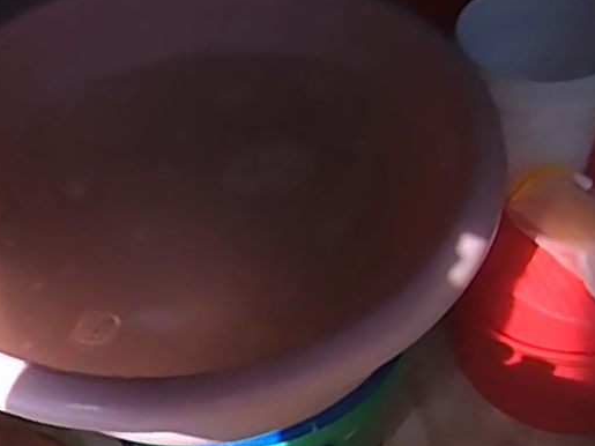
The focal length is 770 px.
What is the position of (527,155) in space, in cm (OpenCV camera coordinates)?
(17.1, -5.0, 56.6)

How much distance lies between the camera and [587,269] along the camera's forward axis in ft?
1.772

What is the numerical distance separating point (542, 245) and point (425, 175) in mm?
151

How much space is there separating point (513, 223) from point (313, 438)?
8.33 inches

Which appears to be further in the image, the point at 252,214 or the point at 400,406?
the point at 400,406

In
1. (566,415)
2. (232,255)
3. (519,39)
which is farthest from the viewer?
(566,415)

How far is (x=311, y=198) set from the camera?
0.499 m

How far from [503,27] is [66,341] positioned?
15.51 inches

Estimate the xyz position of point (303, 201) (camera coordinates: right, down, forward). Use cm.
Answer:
(0.4, -1.4, 50.1)

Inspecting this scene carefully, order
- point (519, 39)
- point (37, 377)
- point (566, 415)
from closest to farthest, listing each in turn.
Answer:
point (37, 377), point (519, 39), point (566, 415)

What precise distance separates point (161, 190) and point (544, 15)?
1.035 feet

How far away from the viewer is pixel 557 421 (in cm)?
69.3

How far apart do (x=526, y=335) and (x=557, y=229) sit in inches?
3.49

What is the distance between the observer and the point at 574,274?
0.542 m

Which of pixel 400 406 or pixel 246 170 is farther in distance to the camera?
pixel 400 406

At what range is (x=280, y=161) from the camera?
0.516 metres

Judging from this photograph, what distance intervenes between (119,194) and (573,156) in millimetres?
330

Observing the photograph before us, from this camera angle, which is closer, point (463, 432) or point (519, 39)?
point (519, 39)

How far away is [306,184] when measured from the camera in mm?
501

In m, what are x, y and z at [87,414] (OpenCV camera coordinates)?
(-0.096, 0.087, 0.352)

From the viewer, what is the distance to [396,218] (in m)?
0.459

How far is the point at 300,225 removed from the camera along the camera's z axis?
0.497 metres

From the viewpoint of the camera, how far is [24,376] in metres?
0.351
